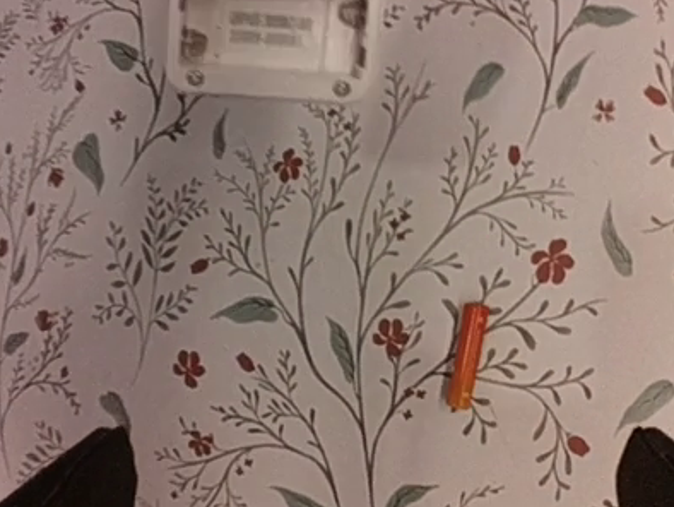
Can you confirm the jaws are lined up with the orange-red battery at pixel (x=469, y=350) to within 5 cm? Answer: No.
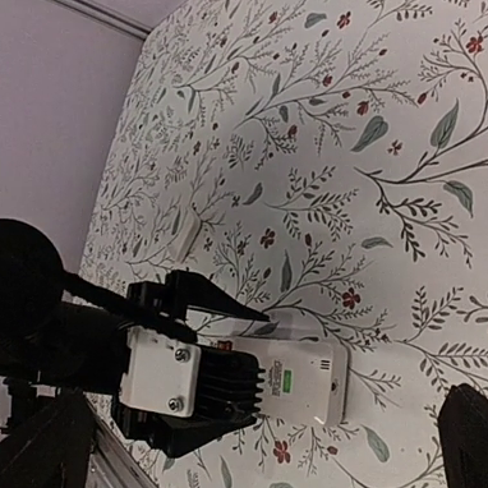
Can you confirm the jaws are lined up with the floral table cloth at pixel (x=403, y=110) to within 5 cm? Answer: No.
